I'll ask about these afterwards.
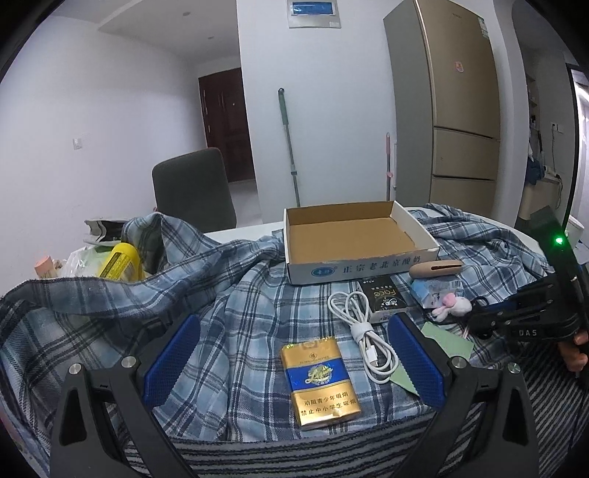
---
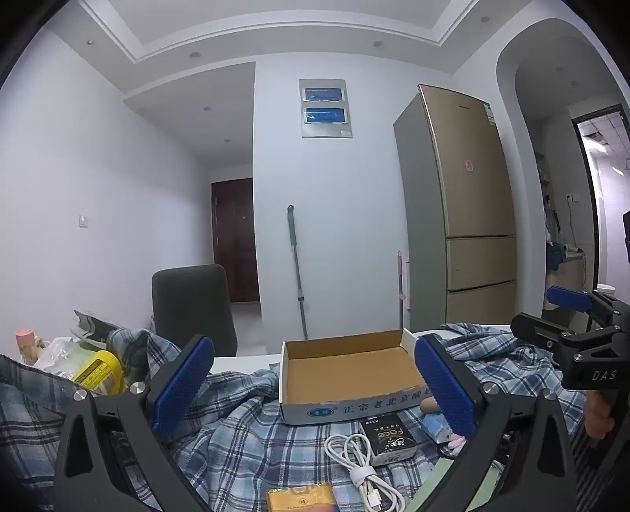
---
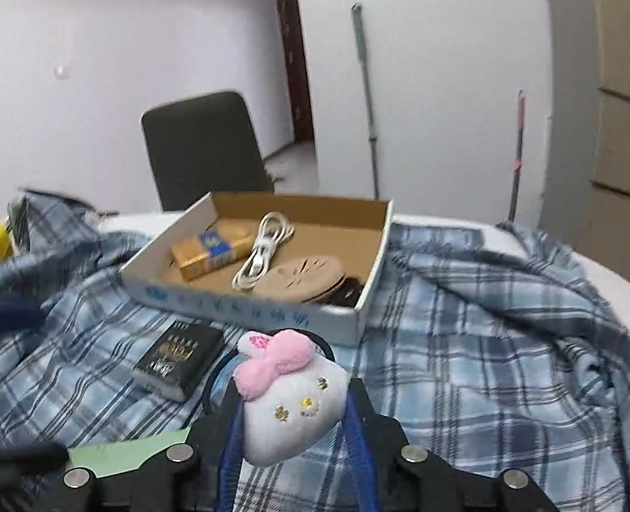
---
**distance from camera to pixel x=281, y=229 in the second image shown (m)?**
Its depth is about 1.439 meters.

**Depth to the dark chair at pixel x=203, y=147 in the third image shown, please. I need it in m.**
Close to 1.047 meters.

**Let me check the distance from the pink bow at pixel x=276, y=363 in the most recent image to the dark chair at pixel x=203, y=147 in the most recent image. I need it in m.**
About 1.076 meters, straight-line.

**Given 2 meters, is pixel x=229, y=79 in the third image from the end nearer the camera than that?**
no

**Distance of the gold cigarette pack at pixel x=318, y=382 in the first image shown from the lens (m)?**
Roughly 0.172 meters.

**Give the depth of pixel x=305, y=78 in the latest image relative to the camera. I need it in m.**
Pixel x=305, y=78 in the latest image sits about 3.718 meters away.

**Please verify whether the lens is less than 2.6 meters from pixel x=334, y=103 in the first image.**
yes

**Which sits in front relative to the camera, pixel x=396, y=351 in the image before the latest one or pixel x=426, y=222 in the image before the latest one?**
Pixel x=396, y=351 in the image before the latest one is closer to the camera.

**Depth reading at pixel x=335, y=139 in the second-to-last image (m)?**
It's about 1.409 meters away.

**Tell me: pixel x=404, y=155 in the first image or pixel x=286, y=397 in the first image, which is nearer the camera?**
Going with pixel x=286, y=397 in the first image.

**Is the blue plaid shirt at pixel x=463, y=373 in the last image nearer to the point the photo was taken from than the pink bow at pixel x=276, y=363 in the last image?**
no

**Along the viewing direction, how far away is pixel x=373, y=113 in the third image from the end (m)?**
I'd say 1.202 meters.

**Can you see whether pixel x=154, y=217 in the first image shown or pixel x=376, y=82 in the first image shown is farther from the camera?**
Pixel x=376, y=82 in the first image shown is the farther one.

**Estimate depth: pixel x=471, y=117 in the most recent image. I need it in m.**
Its depth is about 1.157 meters.

